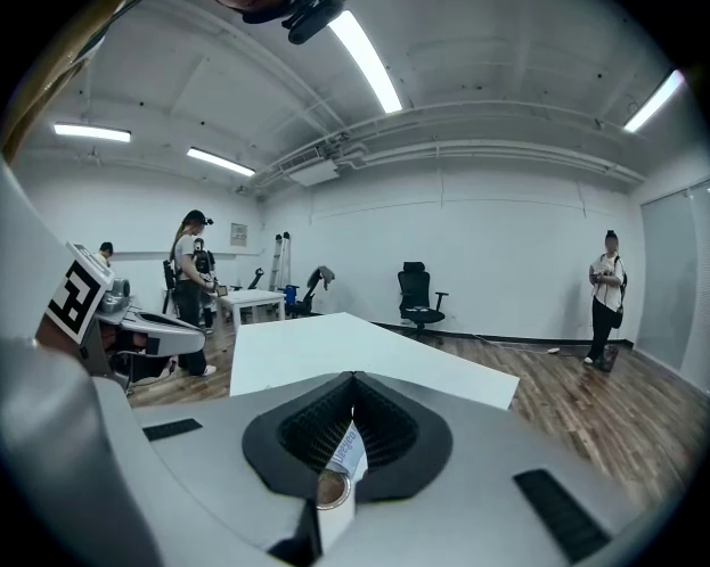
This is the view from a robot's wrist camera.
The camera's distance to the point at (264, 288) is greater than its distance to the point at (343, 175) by 3.4 ft.
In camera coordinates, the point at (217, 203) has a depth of 9.9 ft.
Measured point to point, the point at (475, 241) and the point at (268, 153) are 13.3 ft apart.
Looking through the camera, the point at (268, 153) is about 8.9 ft away.
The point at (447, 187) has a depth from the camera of 7.7 ft.
